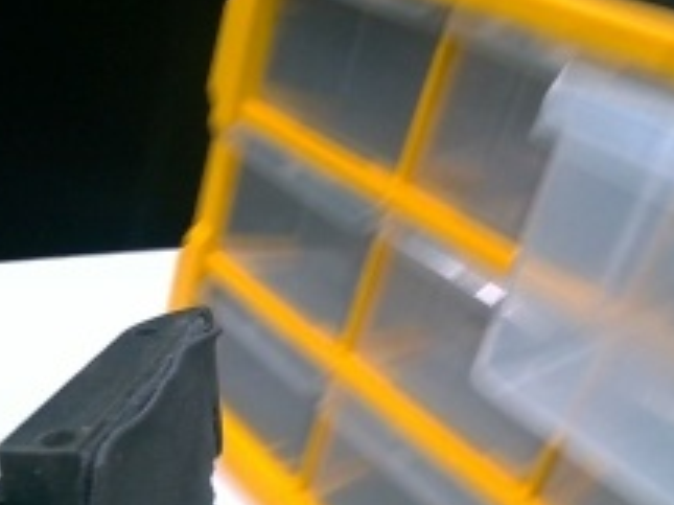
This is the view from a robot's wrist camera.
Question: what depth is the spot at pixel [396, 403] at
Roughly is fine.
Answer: By my estimate, the spot at pixel [396, 403] is 13 inches from the camera.

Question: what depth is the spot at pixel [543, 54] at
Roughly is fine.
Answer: By my estimate, the spot at pixel [543, 54] is 10 inches from the camera.

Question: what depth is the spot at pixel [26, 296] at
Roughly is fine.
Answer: By my estimate, the spot at pixel [26, 296] is 21 inches from the camera.

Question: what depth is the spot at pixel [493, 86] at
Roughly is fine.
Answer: By my estimate, the spot at pixel [493, 86] is 11 inches from the camera.

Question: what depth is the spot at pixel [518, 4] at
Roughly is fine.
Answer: By my estimate, the spot at pixel [518, 4] is 11 inches from the camera.

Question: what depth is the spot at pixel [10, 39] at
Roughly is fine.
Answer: By my estimate, the spot at pixel [10, 39] is 39 inches from the camera.

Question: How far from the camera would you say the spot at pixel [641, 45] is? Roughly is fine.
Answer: The depth at the spot at pixel [641, 45] is 9 inches.

